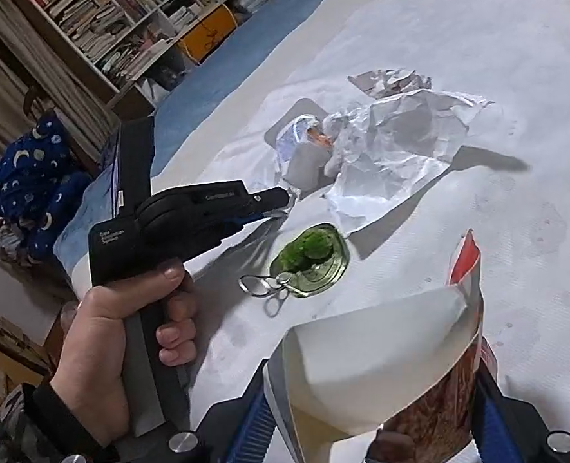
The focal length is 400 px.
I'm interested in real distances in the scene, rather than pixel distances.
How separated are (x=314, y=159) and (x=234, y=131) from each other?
40.1 cm

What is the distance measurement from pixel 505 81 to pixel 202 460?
1.127 ft

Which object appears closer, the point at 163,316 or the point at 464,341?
the point at 464,341

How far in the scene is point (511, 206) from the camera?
0.675ft

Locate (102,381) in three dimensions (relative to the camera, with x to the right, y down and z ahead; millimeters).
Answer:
(-120, 89, 220)

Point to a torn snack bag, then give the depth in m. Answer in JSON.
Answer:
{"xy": [404, 375], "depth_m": 0.080}

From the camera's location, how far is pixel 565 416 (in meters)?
0.127

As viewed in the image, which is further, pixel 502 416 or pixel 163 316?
pixel 163 316

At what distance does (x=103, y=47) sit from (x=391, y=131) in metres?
2.376

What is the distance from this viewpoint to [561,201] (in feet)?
0.626

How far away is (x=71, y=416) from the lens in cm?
20.3

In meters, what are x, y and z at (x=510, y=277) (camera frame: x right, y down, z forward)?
(0.116, 0.023, 0.181)

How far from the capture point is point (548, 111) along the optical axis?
23.8 centimetres

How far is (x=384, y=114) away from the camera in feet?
0.814

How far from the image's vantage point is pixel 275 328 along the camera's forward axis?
0.239 metres

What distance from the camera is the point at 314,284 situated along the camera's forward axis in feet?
0.807

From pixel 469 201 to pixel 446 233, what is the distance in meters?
0.028

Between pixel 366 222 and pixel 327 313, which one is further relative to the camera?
pixel 366 222
